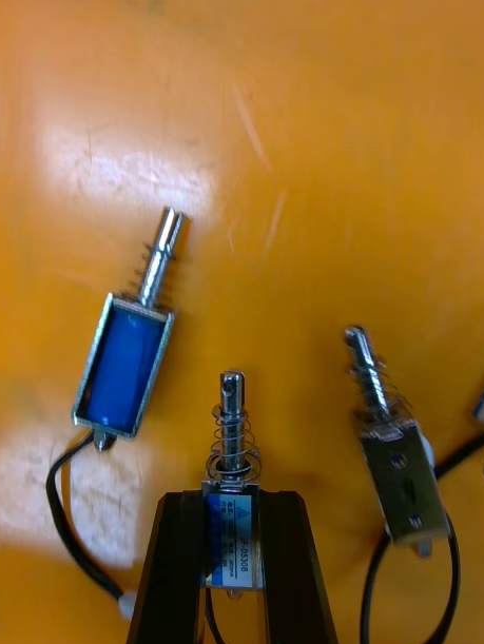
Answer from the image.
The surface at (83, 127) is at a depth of 3.7 in.
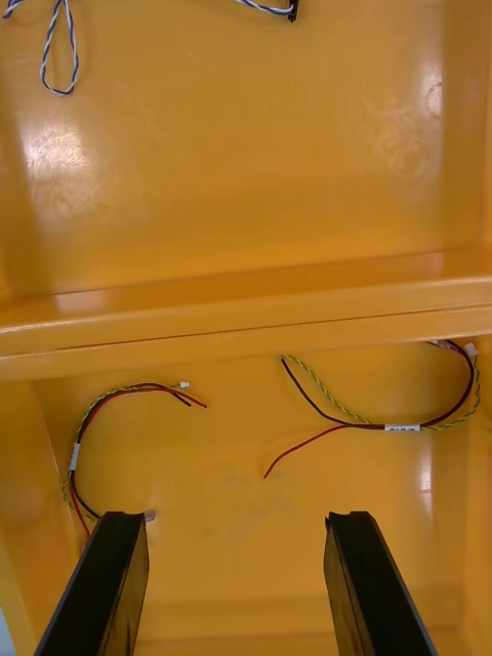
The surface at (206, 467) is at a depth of 11.6 in.
